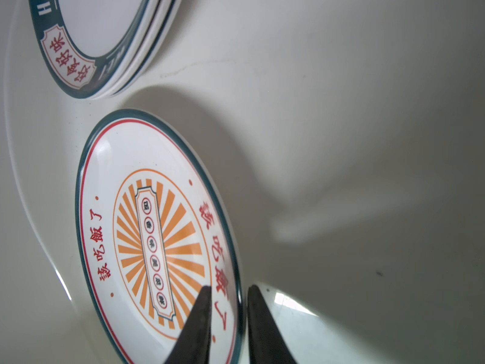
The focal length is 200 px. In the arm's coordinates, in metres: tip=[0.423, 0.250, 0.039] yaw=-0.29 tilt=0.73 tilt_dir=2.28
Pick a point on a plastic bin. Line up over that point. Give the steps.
Plastic bin: pixel (348, 94)
Going straight down, the gripper lands at: (227, 295)
Gap right in the picture ≈ 0.044 m
Gap up in the picture ≈ 0.079 m
Picture right, in the arm's axes = (cos(yaw), sin(yaw)) = (cos(-0.29), sin(-0.29)) = (0.958, -0.286)
Picture up, in the arm's axes = (-sin(yaw), cos(yaw)) = (0.286, 0.958)
Move = gap right × picture right + gap up × picture up = 0.044 × (0.958, -0.286) + 0.079 × (0.286, 0.958) = (0.065, 0.063) m
Target = tip + move = (0.423, 0.250) + (0.065, 0.063) = (0.488, 0.313) m
Distance to move = √(0.065² + 0.063²) = 0.091 m
Lined up before the move (within 0.02 m)? 0.091 ≥ 0.02, so no
